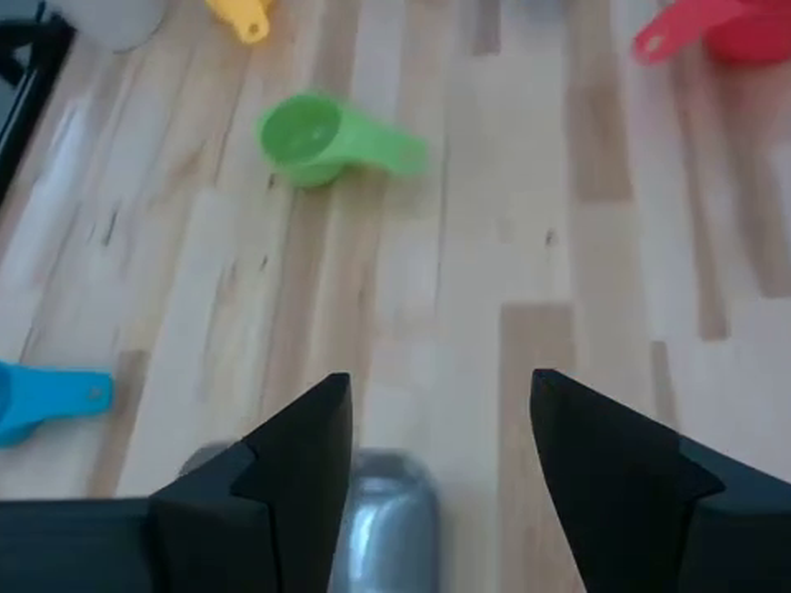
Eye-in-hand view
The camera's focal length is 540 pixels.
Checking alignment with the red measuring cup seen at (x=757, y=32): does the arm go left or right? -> Right.
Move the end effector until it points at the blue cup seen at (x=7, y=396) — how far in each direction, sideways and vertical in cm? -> Left by 31.4 cm, then down by 15.7 cm.
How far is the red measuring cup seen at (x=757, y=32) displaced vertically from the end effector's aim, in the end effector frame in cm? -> Up by 10.5 cm.
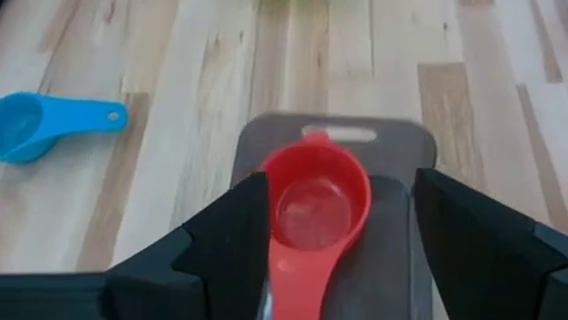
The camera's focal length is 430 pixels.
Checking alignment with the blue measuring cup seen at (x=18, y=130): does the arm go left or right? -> Left.
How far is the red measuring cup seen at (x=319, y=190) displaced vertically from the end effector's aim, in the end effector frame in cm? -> Down by 12.4 cm.
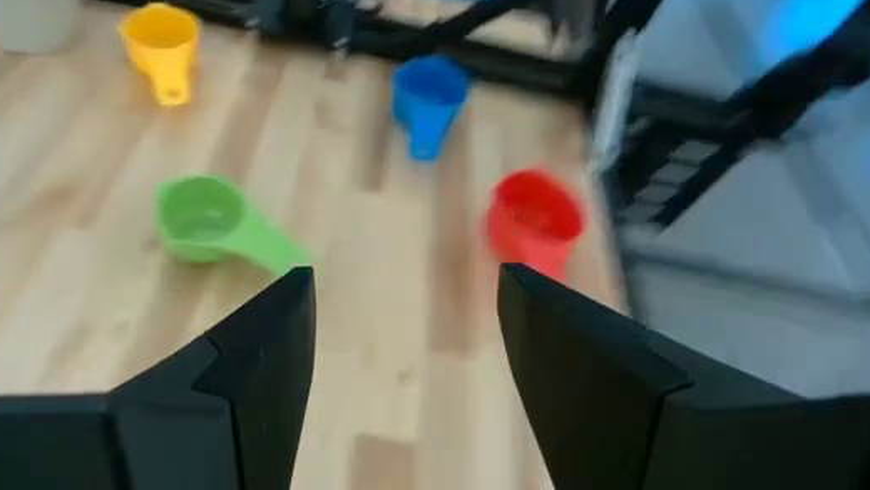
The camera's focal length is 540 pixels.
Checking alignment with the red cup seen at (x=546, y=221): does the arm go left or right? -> Right.
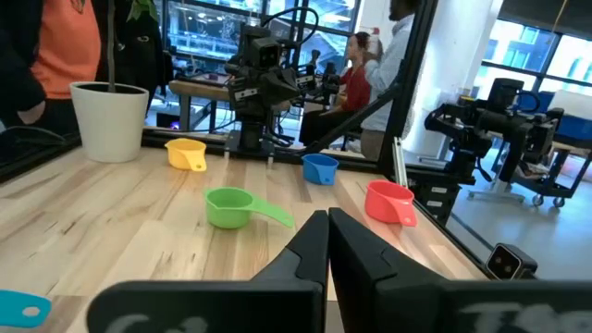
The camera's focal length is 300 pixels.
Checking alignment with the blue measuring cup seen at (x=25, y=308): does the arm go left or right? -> Left.
